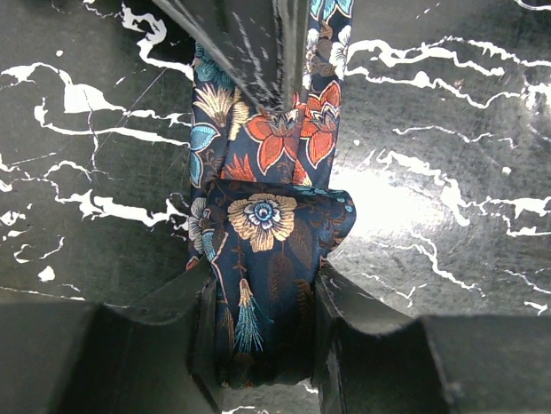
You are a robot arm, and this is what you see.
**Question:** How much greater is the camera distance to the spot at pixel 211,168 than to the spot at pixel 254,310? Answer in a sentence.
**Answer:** Relative to the spot at pixel 254,310, the spot at pixel 211,168 is further back by 4.4 centimeters.

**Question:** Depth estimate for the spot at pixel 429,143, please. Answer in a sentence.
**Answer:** From where the picture was taken, the spot at pixel 429,143 is about 16.2 centimeters away.

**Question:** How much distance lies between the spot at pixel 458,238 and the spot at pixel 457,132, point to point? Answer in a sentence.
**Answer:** A straight line from the spot at pixel 458,238 to the spot at pixel 457,132 would be 5.0 centimeters long.

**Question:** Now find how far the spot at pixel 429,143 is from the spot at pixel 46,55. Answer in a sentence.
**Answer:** The distance of the spot at pixel 46,55 from the spot at pixel 429,143 is about 17.9 centimeters.

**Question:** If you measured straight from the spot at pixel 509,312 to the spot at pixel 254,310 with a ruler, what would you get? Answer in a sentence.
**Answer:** The 3D distance between the spot at pixel 509,312 and the spot at pixel 254,310 comes to 13.3 centimeters.

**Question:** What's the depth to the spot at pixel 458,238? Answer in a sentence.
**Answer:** The distance between the lens and the spot at pixel 458,238 is 16.3 centimeters.

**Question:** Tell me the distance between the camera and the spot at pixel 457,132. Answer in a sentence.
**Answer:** The distance between the camera and the spot at pixel 457,132 comes out to 16.3 centimeters.

